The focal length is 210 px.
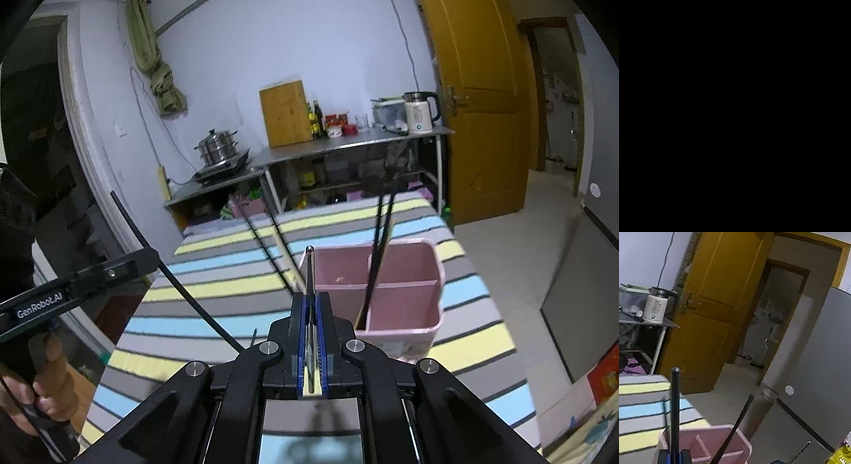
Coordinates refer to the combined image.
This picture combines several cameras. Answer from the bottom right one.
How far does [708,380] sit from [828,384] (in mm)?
1395

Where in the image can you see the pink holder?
(726, 456)

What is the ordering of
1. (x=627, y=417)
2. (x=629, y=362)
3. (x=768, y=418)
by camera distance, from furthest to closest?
(x=629, y=362) > (x=768, y=418) > (x=627, y=417)

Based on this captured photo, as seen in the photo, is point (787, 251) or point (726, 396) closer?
point (726, 396)

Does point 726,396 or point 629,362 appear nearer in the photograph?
point 629,362

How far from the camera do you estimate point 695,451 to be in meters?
0.298

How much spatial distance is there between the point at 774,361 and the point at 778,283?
1.463 m

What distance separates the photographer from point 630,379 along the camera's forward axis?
0.592m

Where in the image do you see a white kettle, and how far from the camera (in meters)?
[656, 309], 1.290 meters

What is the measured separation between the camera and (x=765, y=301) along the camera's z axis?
3.930 metres

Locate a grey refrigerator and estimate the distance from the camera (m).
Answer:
[831,375], 1.062 m

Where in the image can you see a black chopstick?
[675, 429]

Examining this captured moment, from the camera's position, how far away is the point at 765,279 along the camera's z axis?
3.562 meters

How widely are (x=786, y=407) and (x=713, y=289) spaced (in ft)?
3.552

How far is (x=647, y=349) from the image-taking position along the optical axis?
62.14 inches

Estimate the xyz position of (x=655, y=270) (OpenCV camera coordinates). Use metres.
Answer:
(-0.619, -0.700, 1.622)

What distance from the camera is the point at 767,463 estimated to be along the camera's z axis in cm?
121.1

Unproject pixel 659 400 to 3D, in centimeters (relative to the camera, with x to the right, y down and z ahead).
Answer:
(-21.7, 15.1, 55.8)

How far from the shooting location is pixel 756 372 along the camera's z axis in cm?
394.7

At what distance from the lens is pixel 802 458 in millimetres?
1074

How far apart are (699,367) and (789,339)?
5.338ft
